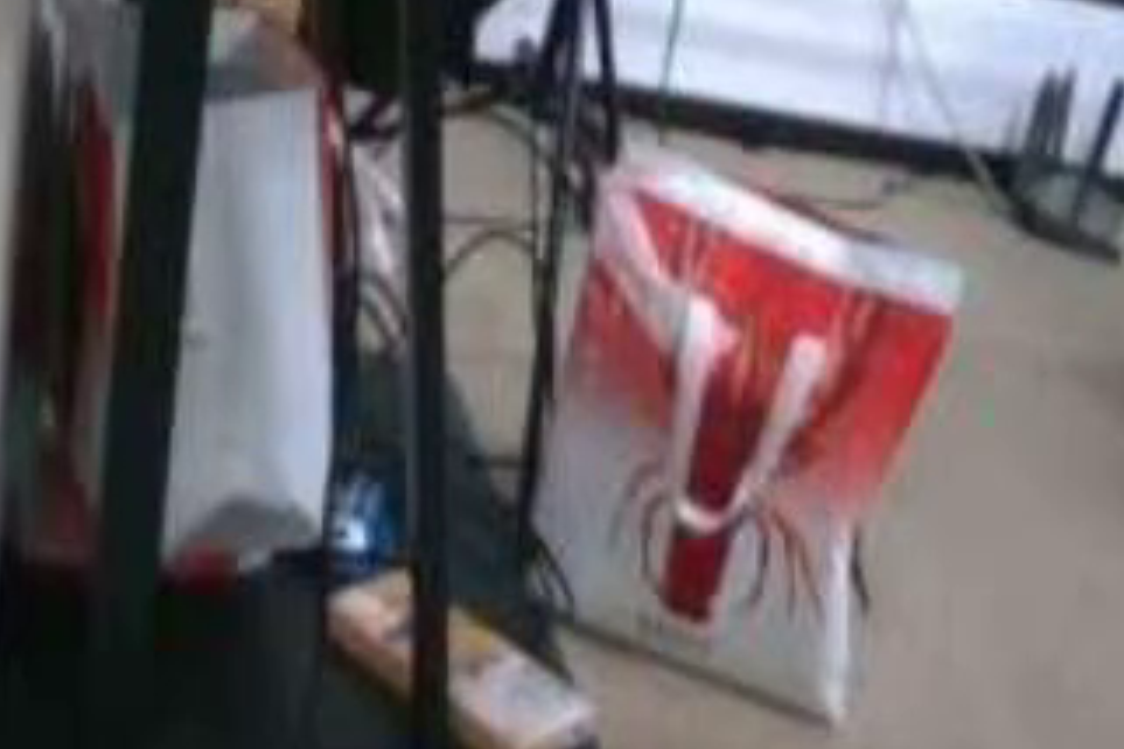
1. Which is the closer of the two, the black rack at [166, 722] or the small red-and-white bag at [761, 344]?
Going with the black rack.
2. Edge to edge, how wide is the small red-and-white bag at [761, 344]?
26.9 cm, roughly.
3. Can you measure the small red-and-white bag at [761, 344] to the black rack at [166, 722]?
Around 55.2 cm.
